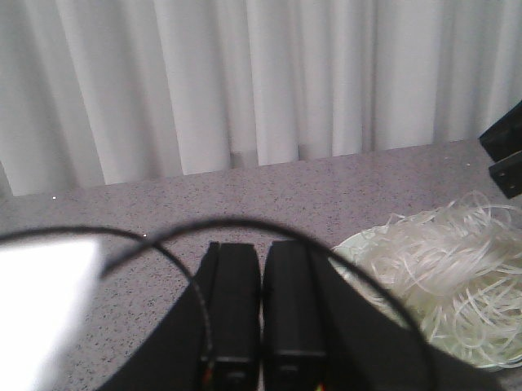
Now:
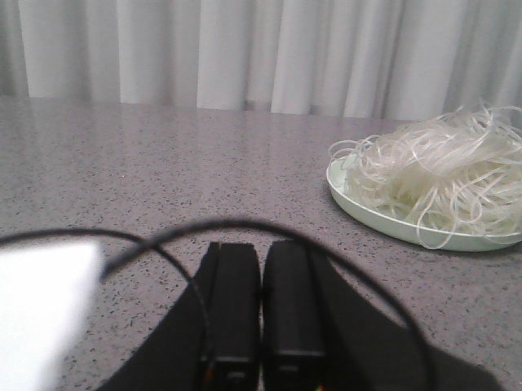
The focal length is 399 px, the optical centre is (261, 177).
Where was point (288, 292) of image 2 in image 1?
on the gripper
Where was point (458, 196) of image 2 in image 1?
[461, 315]
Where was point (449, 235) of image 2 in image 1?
hidden
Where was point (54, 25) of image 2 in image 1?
[23, 122]
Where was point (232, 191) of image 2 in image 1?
hidden
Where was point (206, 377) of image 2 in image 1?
on the gripper
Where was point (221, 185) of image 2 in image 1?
hidden
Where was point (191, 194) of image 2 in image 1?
hidden
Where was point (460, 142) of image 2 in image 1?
[458, 257]
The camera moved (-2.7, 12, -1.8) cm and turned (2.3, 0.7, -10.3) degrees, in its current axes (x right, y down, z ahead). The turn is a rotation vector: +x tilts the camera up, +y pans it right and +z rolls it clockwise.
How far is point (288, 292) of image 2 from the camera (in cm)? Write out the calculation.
Same point in image 1: it moves with the camera, so can't triangulate
Estimated depth ~ 9.4 cm
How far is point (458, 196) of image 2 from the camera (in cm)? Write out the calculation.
Same point in image 1: (461, 315)
Lens distortion: small
Corrected for the turn = (461, 315) rotated by (-2.3, -0.7, 10.3) degrees = (429, 366)
Shift in y = 366 - 196 = 170 px
Pixels from centre = 366 - 177 = 189 px
Depth = (focal length * move down - pixels from centre * move ahead) / shift = (399 * 12 - 189 * (-1.8)) / 170 = (4788 - (-340.2)) / 170 = 5128.2 / 170 = 30.2 cm
